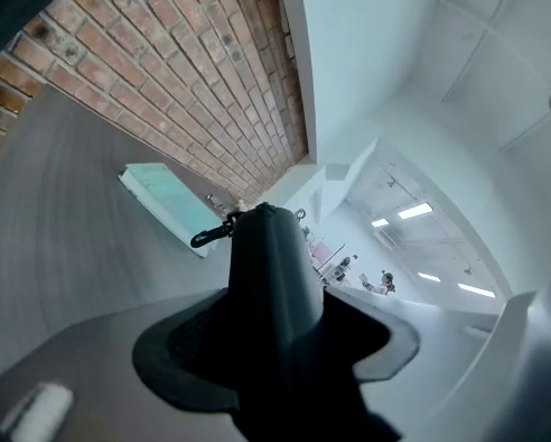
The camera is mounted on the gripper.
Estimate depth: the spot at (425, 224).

~337.0 cm

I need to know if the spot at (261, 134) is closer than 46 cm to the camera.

Nope

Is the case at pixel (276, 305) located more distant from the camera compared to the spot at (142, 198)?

Nope

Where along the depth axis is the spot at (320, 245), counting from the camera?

~349.6 cm

